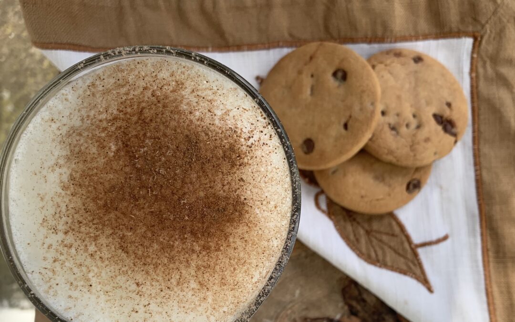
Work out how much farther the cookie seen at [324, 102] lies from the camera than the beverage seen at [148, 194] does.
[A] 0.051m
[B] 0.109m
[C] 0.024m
A
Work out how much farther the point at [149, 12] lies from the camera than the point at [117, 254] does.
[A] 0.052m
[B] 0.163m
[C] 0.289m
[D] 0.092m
A
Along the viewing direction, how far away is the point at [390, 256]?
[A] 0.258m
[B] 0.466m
A
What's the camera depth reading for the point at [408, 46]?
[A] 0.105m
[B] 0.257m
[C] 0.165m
B
